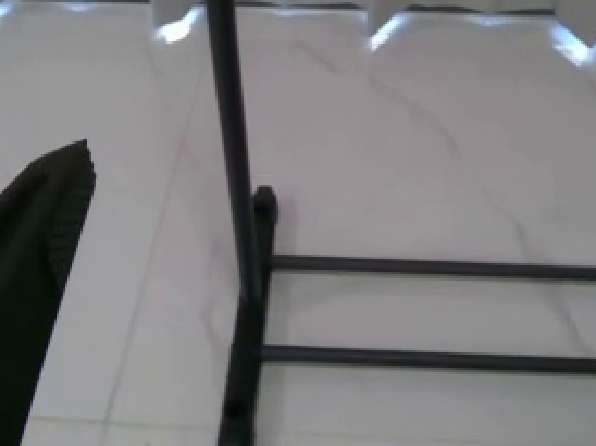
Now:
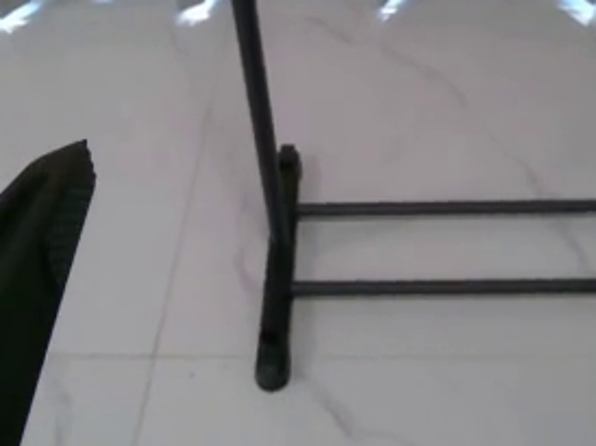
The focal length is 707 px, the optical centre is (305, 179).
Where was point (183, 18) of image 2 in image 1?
[160, 34]
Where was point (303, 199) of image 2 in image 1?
[278, 249]
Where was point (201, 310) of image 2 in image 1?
[161, 370]
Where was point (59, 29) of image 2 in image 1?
[28, 37]
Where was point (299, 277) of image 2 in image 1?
[270, 338]
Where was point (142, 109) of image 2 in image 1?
[111, 134]
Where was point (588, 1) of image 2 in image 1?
[585, 43]
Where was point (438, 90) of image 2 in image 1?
[427, 131]
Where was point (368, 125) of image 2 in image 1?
[352, 166]
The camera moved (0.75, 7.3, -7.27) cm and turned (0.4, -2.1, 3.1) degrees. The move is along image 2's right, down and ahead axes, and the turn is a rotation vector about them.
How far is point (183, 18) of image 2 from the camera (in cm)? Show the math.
Same point in image 1: (160, 34)
Lens distortion: small
Corrected for the turn = (160, 34) rotated by (-0.4, 2.1, -3.1) degrees = (180, 47)
Shift in y = 47 - 18 = 29 px
Pixels from centre = 47 - 179 = -132 px
Depth = (focal length × move down - pixels from centre × move ahead) / shift = (707 × 7.3 - (-132) × (-7.27)) / 29 = (5161.1 - 959.64) / 29 = 4201.46 / 29 = 144.9 cm
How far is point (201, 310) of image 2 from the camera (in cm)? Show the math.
Same point in image 1: (161, 370)
Lens distortion: small
Corrected for the turn = (161, 370) rotated by (-0.4, 2.1, -3.1) degrees = (198, 381)
Shift in y = 381 - 310 = 71 px
Pixels from centre = 381 - 179 = 202 px
Depth = (focal length × move down - pixels from centre × move ahead) / shift = (707 × 7.3 - 202 × (-7.27)) / 71 = (5161.1 - (-1468.54)) / 71 = 6629.64 / 71 = 93.4 cm
